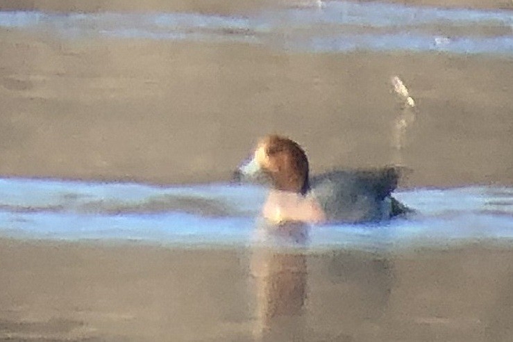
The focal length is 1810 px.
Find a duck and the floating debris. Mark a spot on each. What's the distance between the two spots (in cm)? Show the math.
Duck: at (318, 188), depth ≈ 325.9 cm
Floating debris: at (402, 90), depth ≈ 397.1 cm
Difference across the image ≈ 29.6 cm
Depth difference = 397.1 - 325.9 = 71.2 cm
Straight-line distance = √(difference across the image² + depth difference²) = √(29.6² + 71.2²) = 77.1 cm
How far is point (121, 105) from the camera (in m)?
3.808
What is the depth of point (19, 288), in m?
2.966
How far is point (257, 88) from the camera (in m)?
3.962
